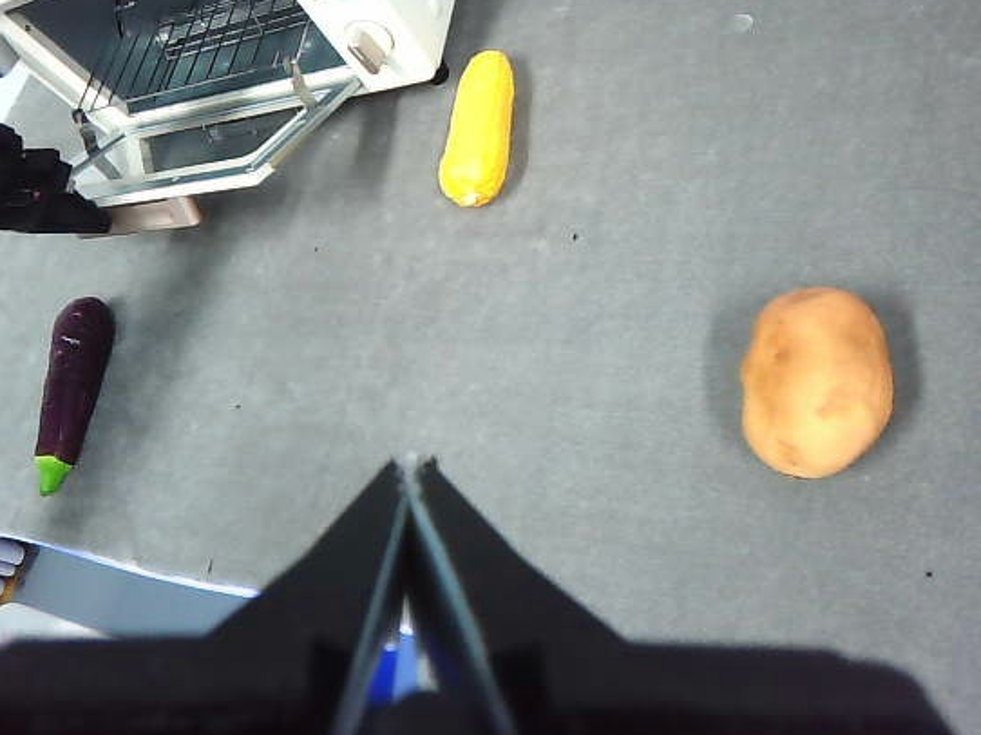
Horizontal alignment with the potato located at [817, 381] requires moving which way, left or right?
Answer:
Right.
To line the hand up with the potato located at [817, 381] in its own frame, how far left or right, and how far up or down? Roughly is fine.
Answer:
Right: 18 centimeters; down: 8 centimeters.
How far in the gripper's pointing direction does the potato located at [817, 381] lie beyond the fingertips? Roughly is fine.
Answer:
Approximately 21 centimeters.
